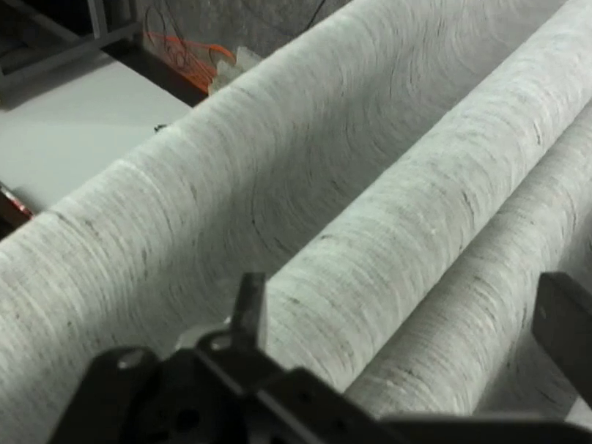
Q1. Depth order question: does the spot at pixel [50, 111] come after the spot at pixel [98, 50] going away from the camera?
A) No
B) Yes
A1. A

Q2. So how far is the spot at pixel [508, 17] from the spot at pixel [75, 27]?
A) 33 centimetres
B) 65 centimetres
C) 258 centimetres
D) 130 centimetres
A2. C

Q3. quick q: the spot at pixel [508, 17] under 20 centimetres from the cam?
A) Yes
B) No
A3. B

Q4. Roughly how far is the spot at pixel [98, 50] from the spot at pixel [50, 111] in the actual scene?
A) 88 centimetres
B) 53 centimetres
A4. B

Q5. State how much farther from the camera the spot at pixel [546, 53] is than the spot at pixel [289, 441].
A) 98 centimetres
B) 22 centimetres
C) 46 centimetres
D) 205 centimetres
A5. B

